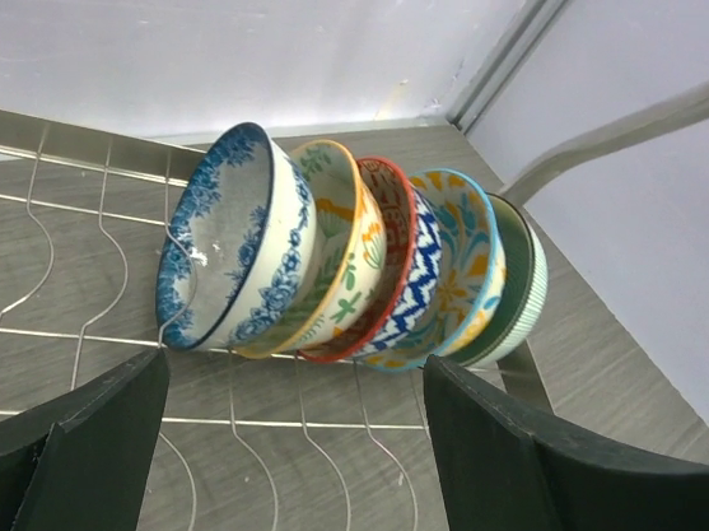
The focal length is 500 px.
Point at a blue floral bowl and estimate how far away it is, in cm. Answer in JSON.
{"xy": [243, 222], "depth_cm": 28.7}
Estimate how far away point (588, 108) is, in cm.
53.2
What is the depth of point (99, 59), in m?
0.35
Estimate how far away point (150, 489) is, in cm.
26.2
